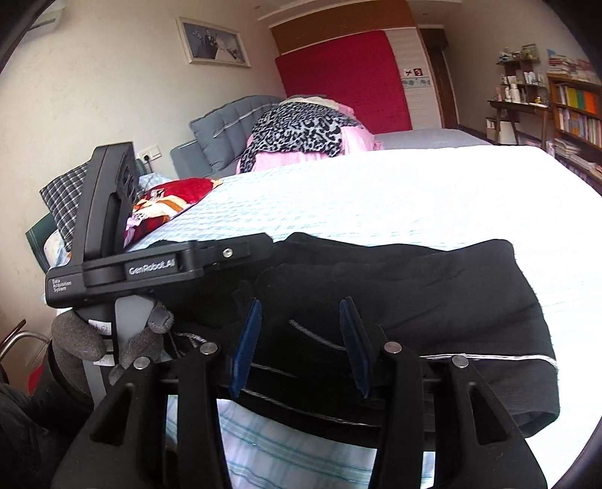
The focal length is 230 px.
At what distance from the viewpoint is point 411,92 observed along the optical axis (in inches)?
107.76

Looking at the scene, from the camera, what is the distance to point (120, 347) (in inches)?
4.56

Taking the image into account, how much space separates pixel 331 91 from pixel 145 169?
119.24 inches

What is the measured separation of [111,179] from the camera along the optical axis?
10.8cm

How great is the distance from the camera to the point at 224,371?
0.069m

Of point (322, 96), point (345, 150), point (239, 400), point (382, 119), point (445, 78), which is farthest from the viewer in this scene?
point (445, 78)

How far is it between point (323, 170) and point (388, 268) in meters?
0.554

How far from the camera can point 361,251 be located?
0.274m

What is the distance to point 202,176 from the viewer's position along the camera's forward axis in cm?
146.4

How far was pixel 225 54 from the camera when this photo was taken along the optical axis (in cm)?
179.7

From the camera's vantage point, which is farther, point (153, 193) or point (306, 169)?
point (153, 193)

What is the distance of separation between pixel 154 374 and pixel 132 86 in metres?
1.792

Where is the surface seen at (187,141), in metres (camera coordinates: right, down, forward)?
(-0.840, -0.786, 1.481)

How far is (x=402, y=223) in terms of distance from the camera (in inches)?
13.85

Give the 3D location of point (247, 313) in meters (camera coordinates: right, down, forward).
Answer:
(-0.024, 0.032, 0.104)

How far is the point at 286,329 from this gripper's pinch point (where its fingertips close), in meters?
0.060

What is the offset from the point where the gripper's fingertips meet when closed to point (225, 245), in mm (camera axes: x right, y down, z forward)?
(-44, -37, 5)

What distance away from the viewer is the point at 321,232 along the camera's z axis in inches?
15.73

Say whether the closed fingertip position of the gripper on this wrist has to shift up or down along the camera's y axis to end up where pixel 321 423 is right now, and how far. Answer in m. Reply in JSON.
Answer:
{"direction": "down", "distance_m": 0.083}

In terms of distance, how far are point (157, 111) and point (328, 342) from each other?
70.00 inches

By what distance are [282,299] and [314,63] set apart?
3882mm

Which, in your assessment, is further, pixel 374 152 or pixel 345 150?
pixel 345 150

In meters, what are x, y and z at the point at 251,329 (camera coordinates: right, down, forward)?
(-0.021, 0.037, 0.096)

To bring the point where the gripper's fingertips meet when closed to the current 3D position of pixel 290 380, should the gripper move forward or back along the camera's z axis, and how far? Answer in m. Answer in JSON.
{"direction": "forward", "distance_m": 0.023}

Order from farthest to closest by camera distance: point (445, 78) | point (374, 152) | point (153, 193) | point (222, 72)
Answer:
1. point (445, 78)
2. point (222, 72)
3. point (153, 193)
4. point (374, 152)

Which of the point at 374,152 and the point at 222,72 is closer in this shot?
the point at 374,152

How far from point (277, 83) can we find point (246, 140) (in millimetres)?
1999
